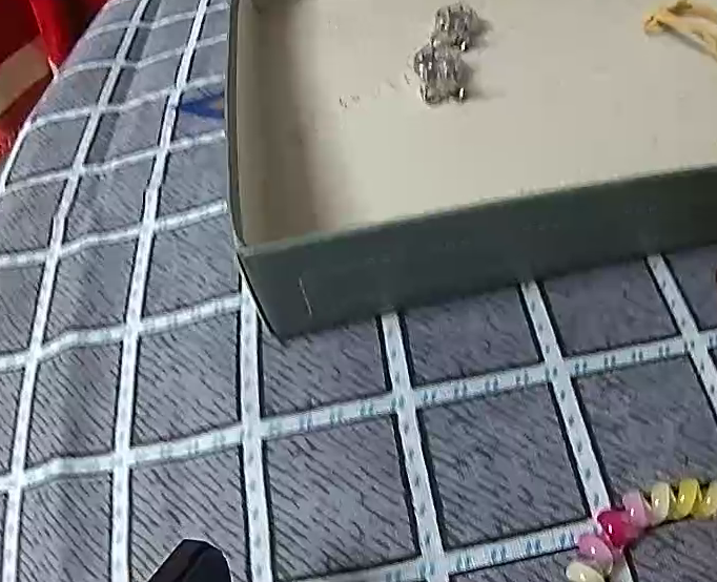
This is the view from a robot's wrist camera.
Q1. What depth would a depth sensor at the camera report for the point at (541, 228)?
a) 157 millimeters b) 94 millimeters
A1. a

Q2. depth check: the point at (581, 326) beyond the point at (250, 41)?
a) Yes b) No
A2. b

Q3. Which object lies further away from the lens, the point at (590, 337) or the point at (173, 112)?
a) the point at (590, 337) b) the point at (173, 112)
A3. b

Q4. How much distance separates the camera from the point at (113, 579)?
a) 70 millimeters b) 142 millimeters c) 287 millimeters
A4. b

